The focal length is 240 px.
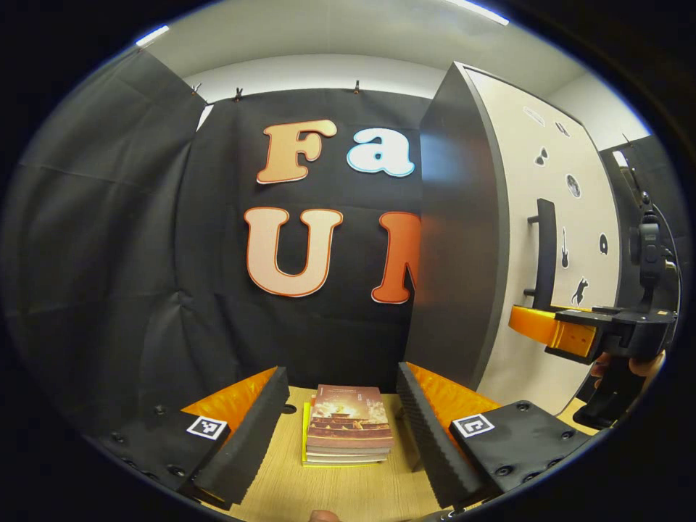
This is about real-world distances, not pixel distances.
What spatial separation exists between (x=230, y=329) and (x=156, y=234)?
0.46 metres

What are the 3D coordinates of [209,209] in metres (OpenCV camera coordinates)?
(-0.487, -0.211, 0.710)

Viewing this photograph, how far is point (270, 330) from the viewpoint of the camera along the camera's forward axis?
719mm

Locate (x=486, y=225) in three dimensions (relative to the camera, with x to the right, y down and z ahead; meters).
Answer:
(0.181, -0.053, 0.266)

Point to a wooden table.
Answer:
(342, 493)

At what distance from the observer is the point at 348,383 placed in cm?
71.4

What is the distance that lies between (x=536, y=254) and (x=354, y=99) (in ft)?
2.95

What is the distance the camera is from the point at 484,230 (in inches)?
10.69

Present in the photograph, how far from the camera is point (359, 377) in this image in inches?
27.89

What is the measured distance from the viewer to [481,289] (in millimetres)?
270

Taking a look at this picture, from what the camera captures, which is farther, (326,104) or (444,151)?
(326,104)

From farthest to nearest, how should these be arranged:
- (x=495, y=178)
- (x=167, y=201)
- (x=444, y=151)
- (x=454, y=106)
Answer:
(x=167, y=201) > (x=444, y=151) > (x=454, y=106) > (x=495, y=178)

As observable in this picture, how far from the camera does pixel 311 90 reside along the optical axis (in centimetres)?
71.9

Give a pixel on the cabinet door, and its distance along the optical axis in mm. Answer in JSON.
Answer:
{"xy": [529, 240], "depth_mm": 225}

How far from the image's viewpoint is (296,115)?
2.364 feet

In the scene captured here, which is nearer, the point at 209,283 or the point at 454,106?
the point at 454,106

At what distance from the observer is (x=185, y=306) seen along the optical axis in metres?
0.67

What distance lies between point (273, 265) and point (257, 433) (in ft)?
2.18

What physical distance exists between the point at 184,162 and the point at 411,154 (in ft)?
2.78
